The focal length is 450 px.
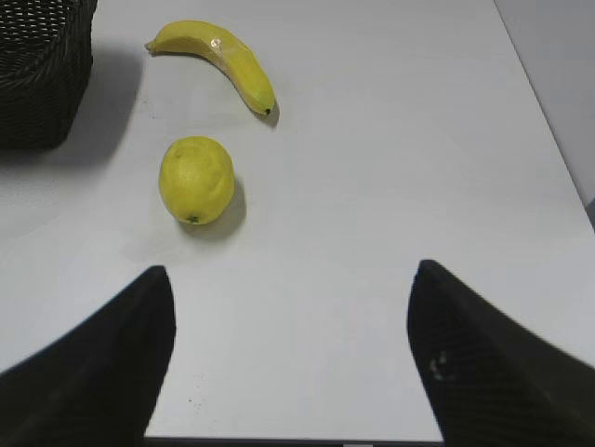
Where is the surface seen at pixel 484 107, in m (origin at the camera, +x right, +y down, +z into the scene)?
(0.195, -0.104, 0.483)

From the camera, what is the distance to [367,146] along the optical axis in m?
0.452

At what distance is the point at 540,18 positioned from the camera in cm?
50.4

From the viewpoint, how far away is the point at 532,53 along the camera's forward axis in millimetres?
513

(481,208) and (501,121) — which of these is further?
(501,121)

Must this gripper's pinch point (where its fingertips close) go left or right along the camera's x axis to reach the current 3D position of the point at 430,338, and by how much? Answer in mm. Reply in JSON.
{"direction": "right", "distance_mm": 32}

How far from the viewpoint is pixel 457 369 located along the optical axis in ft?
0.313

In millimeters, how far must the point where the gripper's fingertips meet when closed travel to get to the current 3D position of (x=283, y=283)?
248

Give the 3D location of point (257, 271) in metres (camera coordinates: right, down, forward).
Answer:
(-0.034, 0.053, 0.373)

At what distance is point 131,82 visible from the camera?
1.687 ft

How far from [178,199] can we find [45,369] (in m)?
0.294

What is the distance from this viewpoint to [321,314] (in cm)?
35.0

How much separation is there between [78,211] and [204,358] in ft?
0.603

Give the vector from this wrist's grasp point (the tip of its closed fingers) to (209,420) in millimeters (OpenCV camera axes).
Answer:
(-59, 118, 188)

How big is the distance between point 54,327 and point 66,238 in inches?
3.14

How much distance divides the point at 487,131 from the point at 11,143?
0.462 meters

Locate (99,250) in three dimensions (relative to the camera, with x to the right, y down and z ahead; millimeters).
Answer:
(-170, 38, 389)

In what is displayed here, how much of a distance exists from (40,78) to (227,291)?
0.228 metres

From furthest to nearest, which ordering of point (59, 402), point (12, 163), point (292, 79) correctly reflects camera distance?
1. point (292, 79)
2. point (12, 163)
3. point (59, 402)

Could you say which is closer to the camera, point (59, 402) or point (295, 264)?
point (59, 402)

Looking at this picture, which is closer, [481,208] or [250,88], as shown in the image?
[481,208]

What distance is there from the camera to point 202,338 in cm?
34.3

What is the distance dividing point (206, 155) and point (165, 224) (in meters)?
0.078

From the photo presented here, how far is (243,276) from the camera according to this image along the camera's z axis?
0.371 meters

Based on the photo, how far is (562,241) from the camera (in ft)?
1.251

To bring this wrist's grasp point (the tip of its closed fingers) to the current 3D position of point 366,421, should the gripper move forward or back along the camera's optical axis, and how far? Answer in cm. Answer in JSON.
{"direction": "forward", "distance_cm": 18.4}

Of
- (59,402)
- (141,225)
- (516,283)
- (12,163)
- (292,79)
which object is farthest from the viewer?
(292,79)
